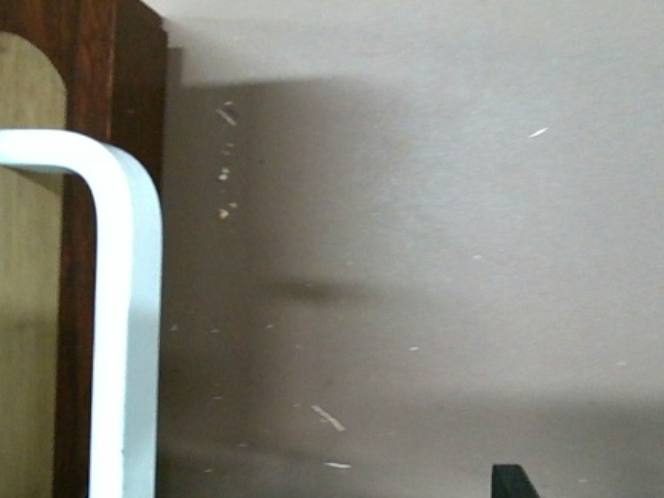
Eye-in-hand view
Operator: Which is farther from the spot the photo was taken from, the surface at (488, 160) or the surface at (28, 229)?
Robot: The surface at (488, 160) is farther.
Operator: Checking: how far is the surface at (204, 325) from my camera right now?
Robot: The depth is 278mm.
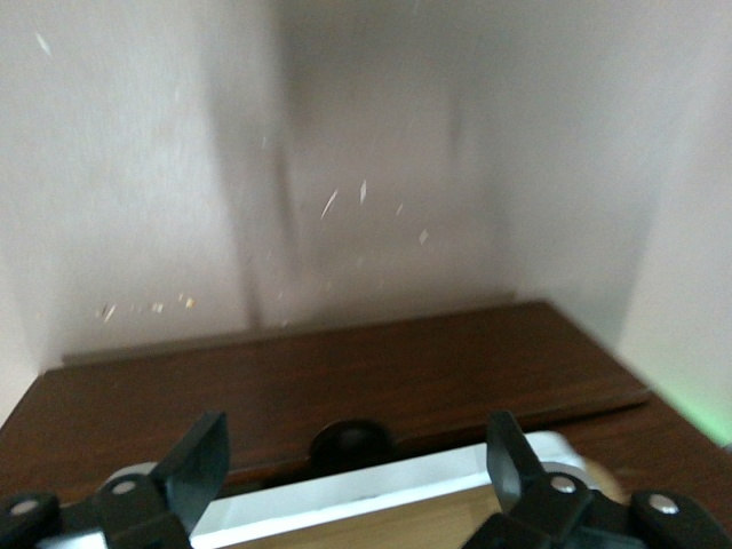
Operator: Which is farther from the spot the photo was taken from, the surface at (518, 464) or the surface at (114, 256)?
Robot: The surface at (114, 256) is farther.
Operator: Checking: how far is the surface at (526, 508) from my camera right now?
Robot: The depth is 102mm.
